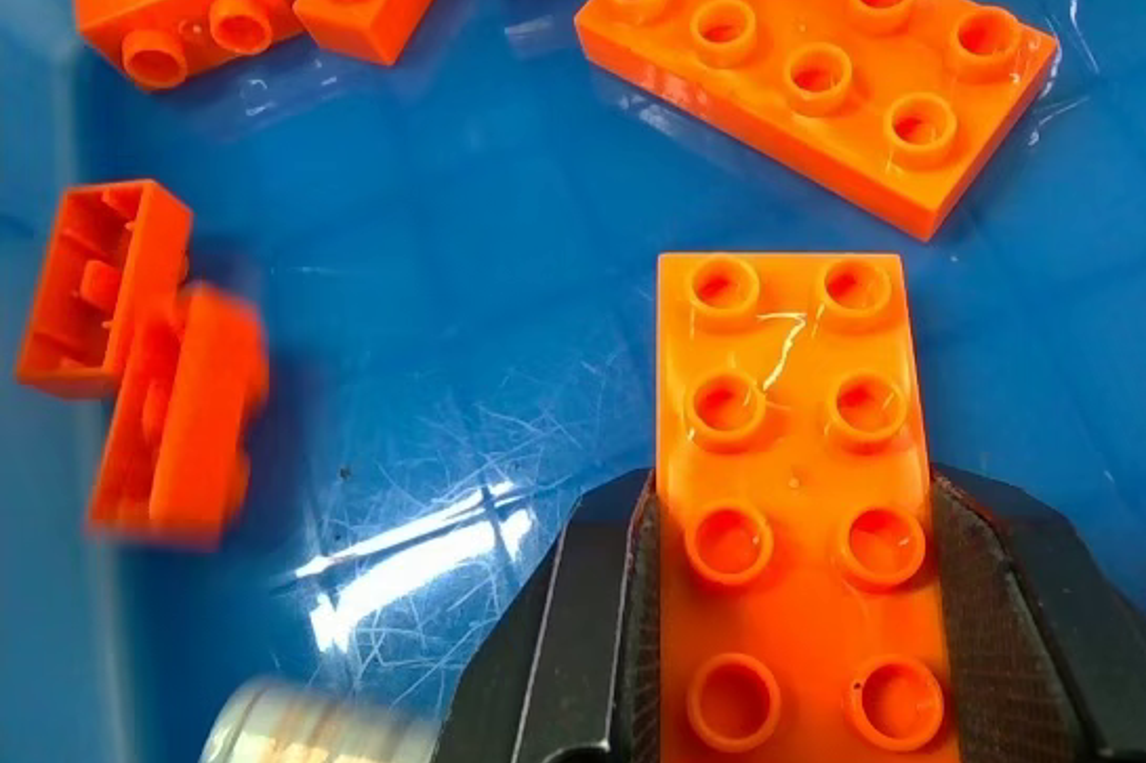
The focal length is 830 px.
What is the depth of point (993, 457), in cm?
10.9
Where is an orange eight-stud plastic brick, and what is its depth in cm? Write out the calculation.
Pixel: (795, 511)
Endpoints: (666, 523), (931, 517)
Size in the image = √((931 - 666)² + (523 - 517)²) = 265 px
Actual size ≈ 2.9 cm
Depth = focal length × actual size / size in the image = 830 × 2.9 / 265 = 9.1 cm
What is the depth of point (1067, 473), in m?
0.107
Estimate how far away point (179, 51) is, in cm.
14.3
